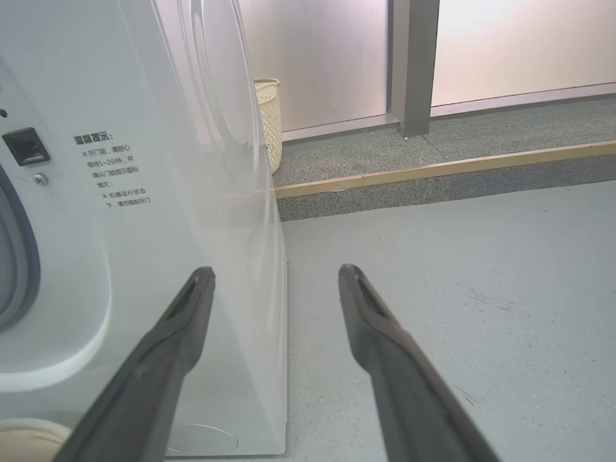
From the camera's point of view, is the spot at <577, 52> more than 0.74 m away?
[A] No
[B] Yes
B
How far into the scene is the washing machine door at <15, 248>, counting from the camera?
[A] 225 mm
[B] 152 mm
A
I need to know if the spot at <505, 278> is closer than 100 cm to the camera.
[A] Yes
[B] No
A
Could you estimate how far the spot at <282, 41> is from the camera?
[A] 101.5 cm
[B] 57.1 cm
A
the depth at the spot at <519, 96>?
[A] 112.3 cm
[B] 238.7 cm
A
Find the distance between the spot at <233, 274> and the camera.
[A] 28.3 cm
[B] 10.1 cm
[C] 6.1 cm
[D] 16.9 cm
A
